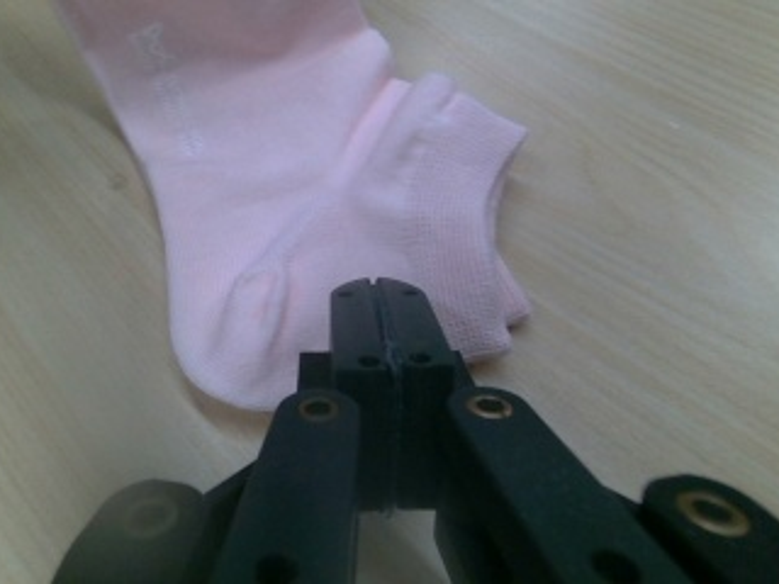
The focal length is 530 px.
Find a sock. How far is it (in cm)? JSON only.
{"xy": [320, 164], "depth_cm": 13.5}
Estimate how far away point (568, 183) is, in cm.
14.2
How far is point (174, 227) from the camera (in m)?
0.13
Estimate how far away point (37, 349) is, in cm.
12.3
